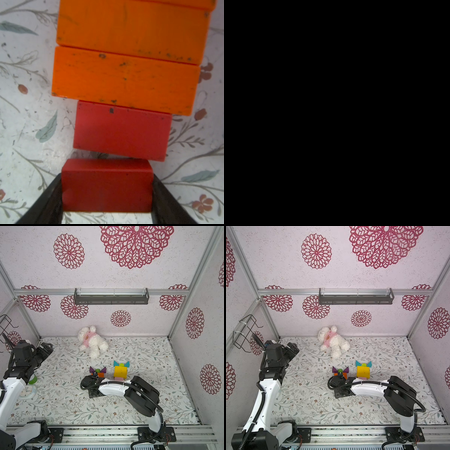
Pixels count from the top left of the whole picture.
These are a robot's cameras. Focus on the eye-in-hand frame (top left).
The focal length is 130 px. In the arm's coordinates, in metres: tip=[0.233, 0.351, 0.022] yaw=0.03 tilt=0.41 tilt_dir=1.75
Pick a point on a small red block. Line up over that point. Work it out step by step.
Small red block: at (106, 186)
Going straight down, the gripper lands at: (107, 181)
Gap right in the picture ≈ 0.000 m
Gap up in the picture ≈ 0.005 m (measured in the arm's xy plane; from this camera angle, the point appears below the landing spot)
Picture right, in the arm's axes = (cos(yaw), sin(yaw)) = (cos(0.03), sin(0.03)) = (1.000, 0.030)
Picture up, in the arm's axes = (-sin(yaw), cos(yaw)) = (-0.030, 1.000)
Move = gap right × picture right + gap up × picture up = 0.000 × (1.000, 0.030) + 0.005 × (-0.030, 1.000) = (0.000, 0.005) m
Target = tip + move = (0.233, 0.351) + (0.000, 0.005) = (0.233, 0.356) m
Length of the move = √(0.000² + 0.005²) = 0.005 m
Lined up to begin with (within 0.02 m)? 0.005 < 0.02, so yes
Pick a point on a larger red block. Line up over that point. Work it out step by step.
Larger red block: at (121, 131)
Going straight down, the gripper lands at: (107, 181)
Gap right in the picture ≈ 0.009 m
Gap up in the picture ≈ 0.039 m
Picture right, in the arm's axes = (cos(yaw), sin(yaw)) = (cos(0.03), sin(0.03)) = (1.000, 0.030)
Picture up, in the arm's axes = (-sin(yaw), cos(yaw)) = (-0.030, 1.000)
Move = gap right × picture right + gap up × picture up = 0.009 × (1.000, 0.030) + 0.039 × (-0.030, 1.000) = (0.008, 0.039) m
Target = tip + move = (0.233, 0.351) + (0.008, 0.039) = (0.241, 0.390) m
Length of the move = √(0.008² + 0.039²) = 0.040 m
Lined up to begin with (within 0.02 m)? 0.040 ≥ 0.02, so no
